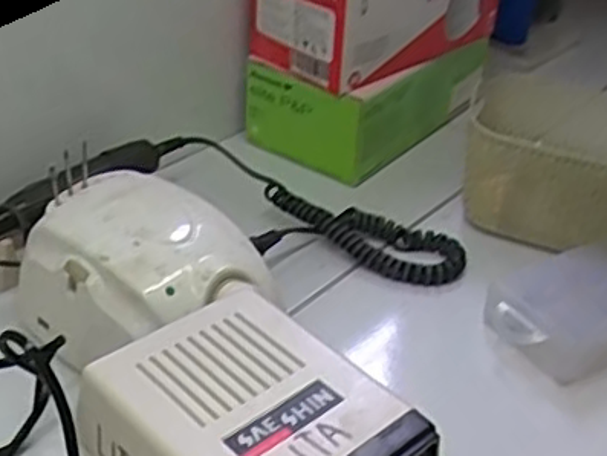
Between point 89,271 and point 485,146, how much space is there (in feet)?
0.976

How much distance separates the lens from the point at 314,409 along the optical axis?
357 mm

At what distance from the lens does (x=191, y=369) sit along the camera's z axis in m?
0.374

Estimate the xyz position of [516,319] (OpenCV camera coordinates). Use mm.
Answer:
(126, 54, 512)

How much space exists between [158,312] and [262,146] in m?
0.301

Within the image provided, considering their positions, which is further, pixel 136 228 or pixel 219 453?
pixel 136 228

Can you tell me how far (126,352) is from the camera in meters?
0.379

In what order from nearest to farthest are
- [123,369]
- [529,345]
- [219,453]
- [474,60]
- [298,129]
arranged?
[219,453] < [123,369] < [529,345] < [298,129] < [474,60]

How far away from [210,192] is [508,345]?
26.6 centimetres

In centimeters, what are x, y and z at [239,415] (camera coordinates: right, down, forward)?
(-2.6, 7.6, 35.1)

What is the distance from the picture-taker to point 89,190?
0.498m

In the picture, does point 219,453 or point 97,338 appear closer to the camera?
point 219,453

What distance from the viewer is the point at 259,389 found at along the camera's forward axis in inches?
14.43

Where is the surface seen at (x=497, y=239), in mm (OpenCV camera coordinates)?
(142, 8, 628)

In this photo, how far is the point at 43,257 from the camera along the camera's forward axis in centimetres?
47.6

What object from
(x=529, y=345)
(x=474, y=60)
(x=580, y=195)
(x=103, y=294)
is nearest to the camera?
(x=103, y=294)

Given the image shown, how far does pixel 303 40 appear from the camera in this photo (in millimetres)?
643

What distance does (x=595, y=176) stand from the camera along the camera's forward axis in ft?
1.859

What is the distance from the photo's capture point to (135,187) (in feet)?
1.663

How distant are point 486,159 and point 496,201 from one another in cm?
3.1

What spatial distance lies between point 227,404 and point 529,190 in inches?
12.76

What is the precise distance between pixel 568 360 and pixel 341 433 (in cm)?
21.5

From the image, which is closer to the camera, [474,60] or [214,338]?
[214,338]
